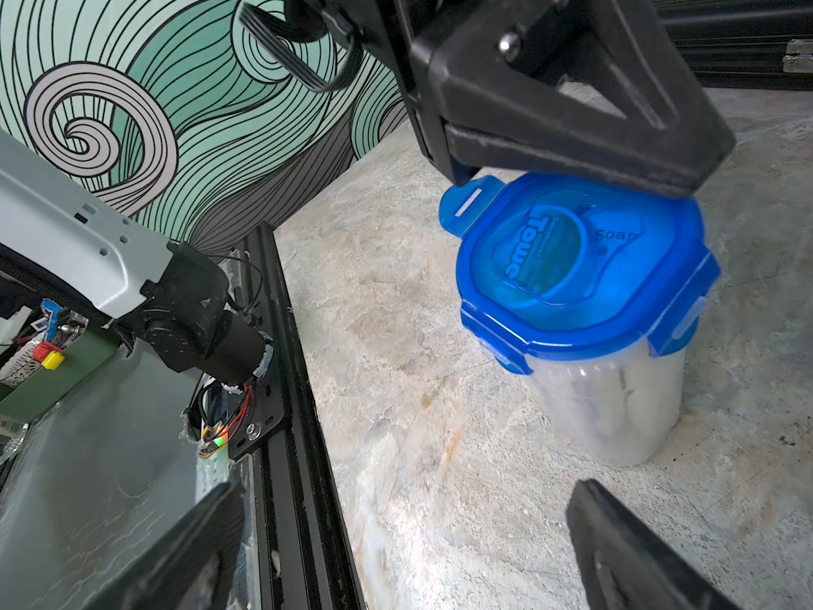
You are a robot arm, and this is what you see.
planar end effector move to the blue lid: Right: 68 mm, up: 32 mm
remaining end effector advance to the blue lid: 64 mm
